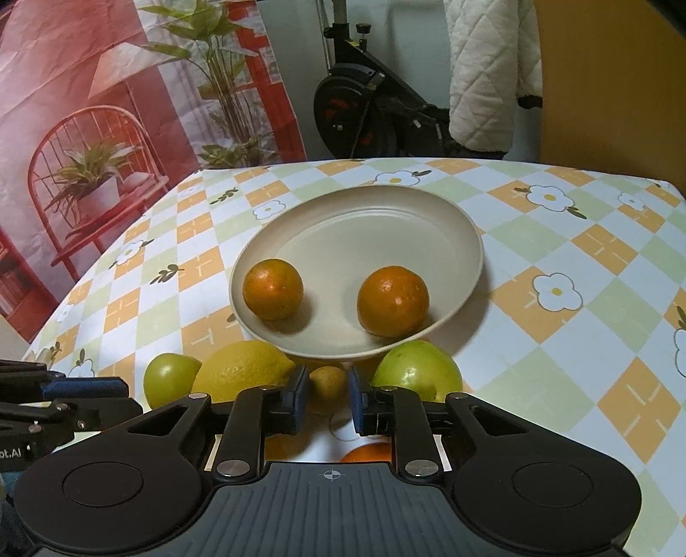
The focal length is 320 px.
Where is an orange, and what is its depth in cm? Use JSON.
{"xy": [394, 296], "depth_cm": 18.0}
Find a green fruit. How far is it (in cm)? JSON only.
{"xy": [418, 366], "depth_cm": 14.3}
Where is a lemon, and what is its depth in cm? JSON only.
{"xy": [239, 366], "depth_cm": 15.9}
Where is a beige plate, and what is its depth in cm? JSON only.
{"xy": [339, 236], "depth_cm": 29.0}
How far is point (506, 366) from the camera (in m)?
0.17
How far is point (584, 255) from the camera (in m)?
0.21
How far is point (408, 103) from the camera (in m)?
0.77
